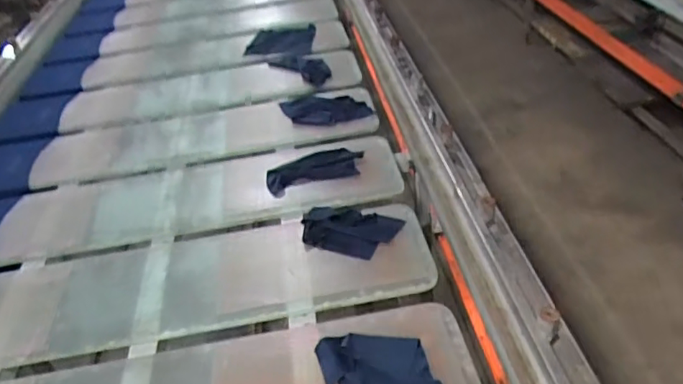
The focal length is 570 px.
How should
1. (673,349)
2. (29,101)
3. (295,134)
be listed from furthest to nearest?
(673,349) > (29,101) > (295,134)

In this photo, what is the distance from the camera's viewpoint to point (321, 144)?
3.599 ft

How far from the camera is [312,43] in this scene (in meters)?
1.442

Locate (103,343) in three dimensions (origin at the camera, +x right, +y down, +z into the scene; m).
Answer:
(-0.330, 0.210, 0.787)

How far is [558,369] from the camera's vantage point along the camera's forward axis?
0.651 meters

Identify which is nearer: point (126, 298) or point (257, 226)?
point (126, 298)

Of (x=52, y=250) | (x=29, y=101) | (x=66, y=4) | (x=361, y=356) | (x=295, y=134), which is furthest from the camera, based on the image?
(x=66, y=4)

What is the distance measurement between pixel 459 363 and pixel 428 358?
0.038 meters

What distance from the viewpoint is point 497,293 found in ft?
2.561

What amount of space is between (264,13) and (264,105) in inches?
17.81

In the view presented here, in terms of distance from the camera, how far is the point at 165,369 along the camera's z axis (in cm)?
74.5

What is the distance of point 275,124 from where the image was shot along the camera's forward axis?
3.831 ft

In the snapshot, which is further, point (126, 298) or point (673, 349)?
point (673, 349)

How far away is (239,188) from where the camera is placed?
1.024 metres

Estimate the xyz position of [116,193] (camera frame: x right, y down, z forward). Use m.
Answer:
(-0.404, 0.002, 1.023)

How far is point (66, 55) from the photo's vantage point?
1524mm

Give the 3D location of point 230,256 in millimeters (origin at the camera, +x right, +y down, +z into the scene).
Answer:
(-175, 102, 898)

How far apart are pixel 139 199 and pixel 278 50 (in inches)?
22.34

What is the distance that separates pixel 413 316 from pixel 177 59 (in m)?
1.029

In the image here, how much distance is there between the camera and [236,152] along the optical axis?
114.5 cm

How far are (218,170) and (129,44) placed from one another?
0.668 m

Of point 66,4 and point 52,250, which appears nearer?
point 52,250

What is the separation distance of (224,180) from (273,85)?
0.388 metres
